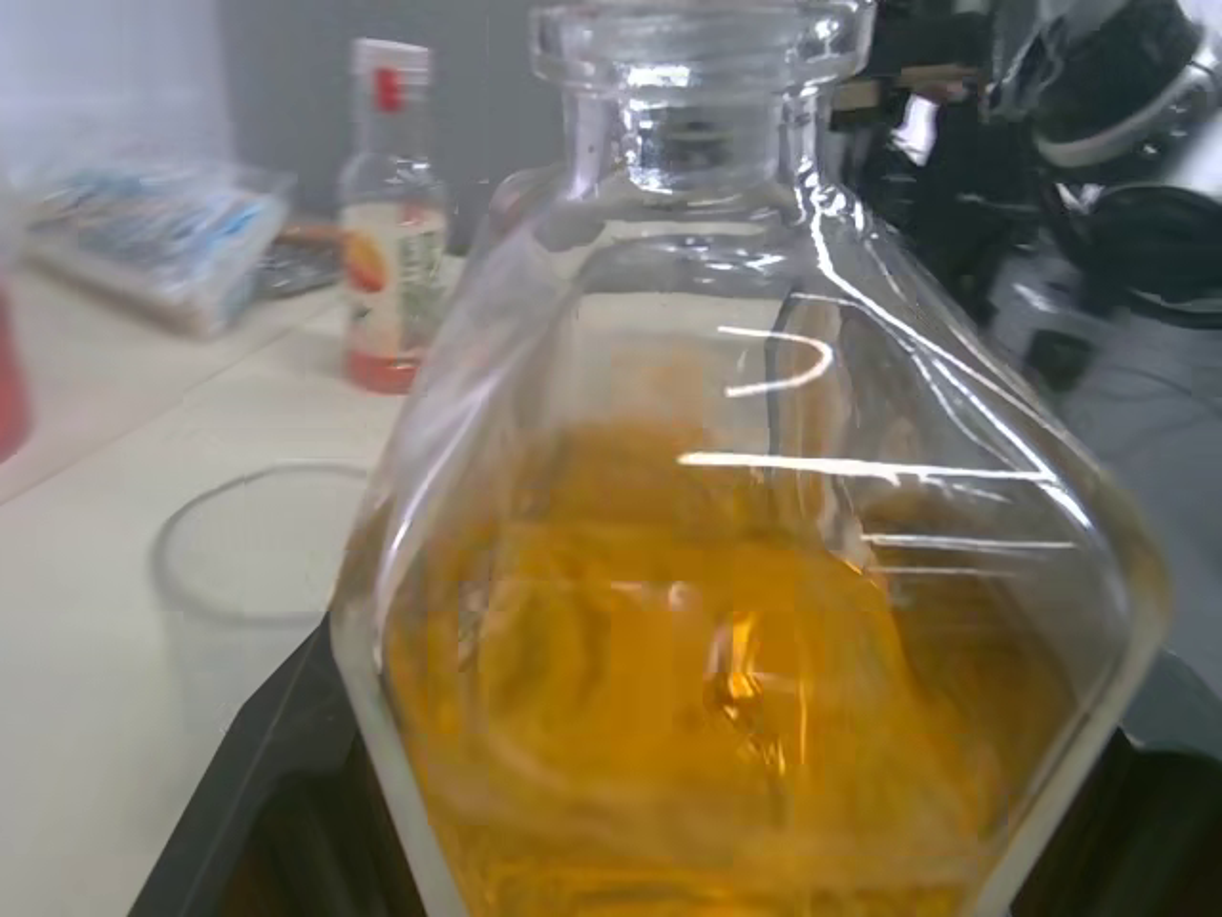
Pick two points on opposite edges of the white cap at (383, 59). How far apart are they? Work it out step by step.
Real size: about 4.2 cm
Edges: (354, 55), (430, 66)
Size in pixels = sqrt((430 - 354)^2 + (66 - 55)^2) = 77 px
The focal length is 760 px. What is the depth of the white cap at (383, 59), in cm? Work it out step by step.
Depth = focal length * real size / size in pixels = 760 * 4.2 / 77 = 41.5 cm
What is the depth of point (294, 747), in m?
0.063
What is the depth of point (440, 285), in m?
0.468
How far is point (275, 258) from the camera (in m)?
0.588
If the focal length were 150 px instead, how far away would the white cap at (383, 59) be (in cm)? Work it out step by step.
Depth = focal length * real size / size in pixels = 150 * 4.2 / 77 = 8.2 cm
